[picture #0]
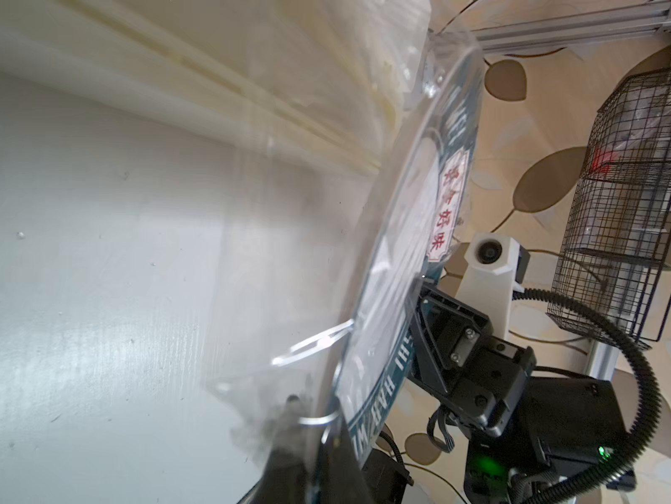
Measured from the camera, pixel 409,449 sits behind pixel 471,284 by 420 mm.
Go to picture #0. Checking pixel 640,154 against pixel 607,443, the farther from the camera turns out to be pixel 640,154.
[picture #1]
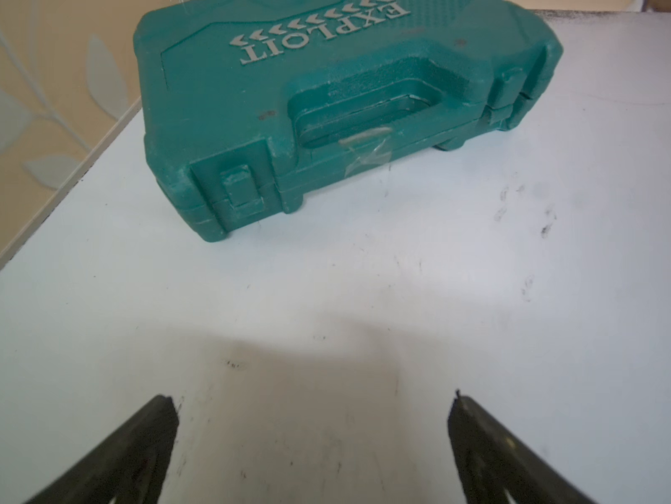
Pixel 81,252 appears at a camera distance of 165 mm.
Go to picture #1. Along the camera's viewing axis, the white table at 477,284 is 156 mm out.
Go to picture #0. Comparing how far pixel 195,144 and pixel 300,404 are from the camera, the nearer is pixel 300,404.
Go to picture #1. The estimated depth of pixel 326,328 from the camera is 143 mm.
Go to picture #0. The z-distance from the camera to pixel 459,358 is 240 mm.
